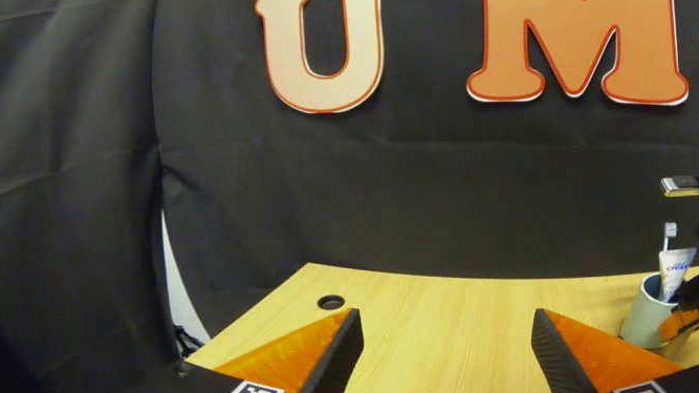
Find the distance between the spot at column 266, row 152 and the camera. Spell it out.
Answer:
twenty-eight inches
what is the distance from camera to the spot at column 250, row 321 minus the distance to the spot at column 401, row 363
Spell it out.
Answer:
six inches
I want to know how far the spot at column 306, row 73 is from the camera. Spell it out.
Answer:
twenty-four inches
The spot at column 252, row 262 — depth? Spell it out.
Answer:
thirty-four inches
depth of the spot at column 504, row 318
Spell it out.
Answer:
twenty inches
